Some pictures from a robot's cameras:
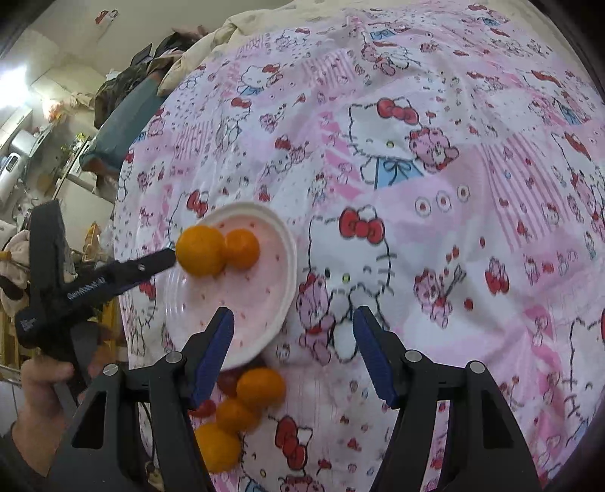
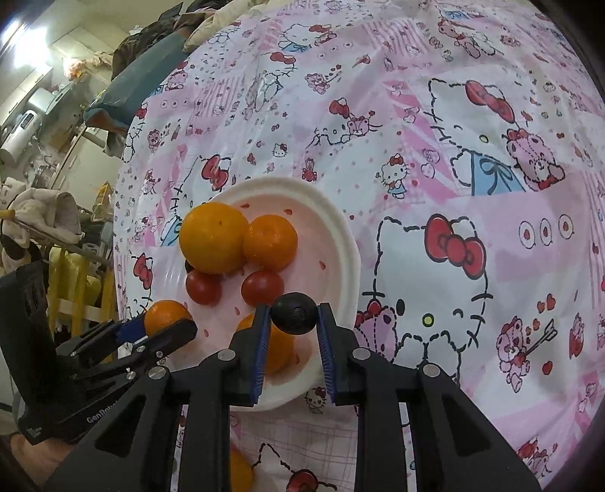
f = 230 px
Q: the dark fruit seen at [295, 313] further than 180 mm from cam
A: no
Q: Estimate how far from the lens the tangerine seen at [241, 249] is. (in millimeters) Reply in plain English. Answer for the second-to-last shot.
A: It's 246 mm away.
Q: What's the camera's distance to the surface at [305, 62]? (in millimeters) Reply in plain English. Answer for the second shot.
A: Estimated at 258 mm.
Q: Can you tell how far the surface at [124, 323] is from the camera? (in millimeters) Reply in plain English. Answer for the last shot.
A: I'd say 156 mm.
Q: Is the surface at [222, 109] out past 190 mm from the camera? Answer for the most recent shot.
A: yes
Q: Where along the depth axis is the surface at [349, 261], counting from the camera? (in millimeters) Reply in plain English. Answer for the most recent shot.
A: Estimated at 146 mm.
